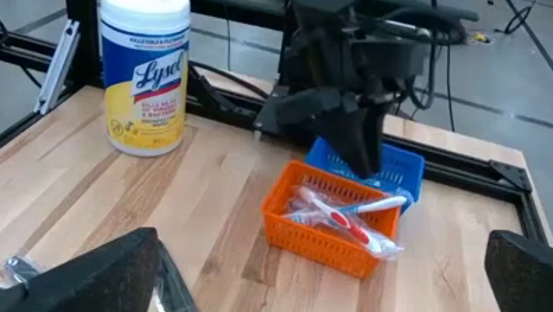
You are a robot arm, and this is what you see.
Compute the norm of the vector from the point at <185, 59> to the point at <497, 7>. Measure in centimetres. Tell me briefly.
Looks like 515.8 cm.
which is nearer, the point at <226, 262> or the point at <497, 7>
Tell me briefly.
The point at <226, 262> is nearer.
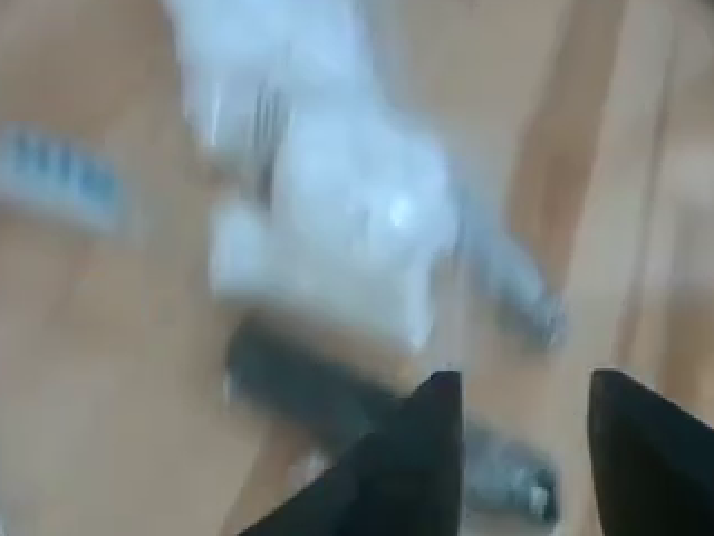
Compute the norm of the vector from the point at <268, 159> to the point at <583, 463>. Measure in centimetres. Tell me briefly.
Looks like 16.2 cm.
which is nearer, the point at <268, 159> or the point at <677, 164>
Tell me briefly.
The point at <268, 159> is nearer.
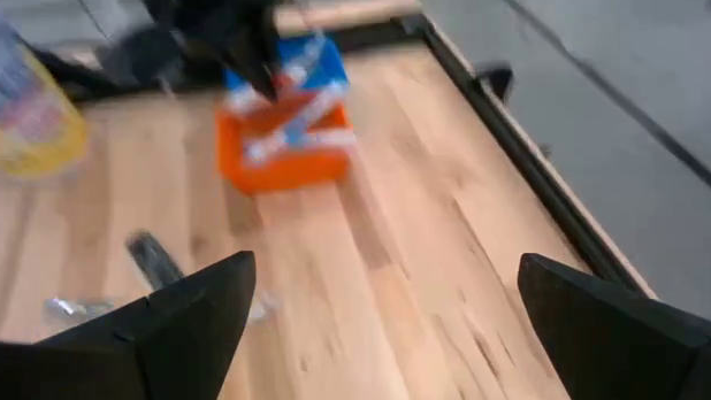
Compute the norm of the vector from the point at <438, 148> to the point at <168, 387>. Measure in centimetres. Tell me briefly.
Looks like 46.3 cm.
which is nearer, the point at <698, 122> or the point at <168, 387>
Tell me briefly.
The point at <168, 387> is nearer.
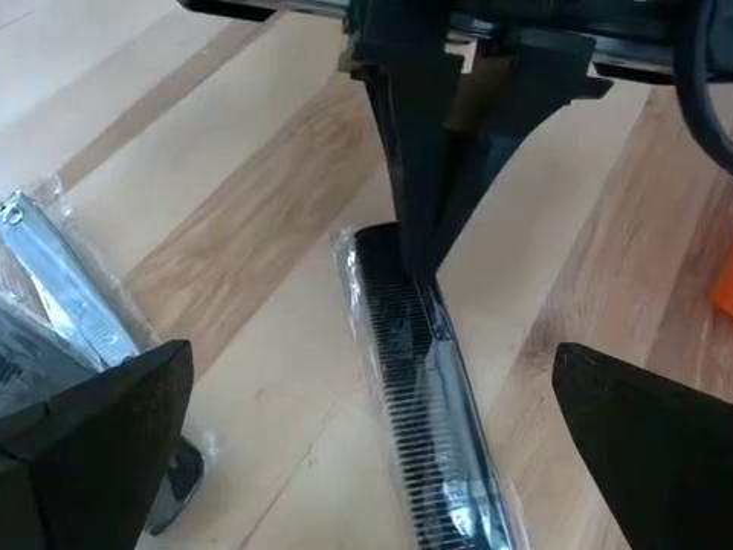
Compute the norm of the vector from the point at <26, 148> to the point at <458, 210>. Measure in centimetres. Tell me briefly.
Looks like 17.2 cm.
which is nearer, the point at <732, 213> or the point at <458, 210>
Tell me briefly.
The point at <458, 210> is nearer.
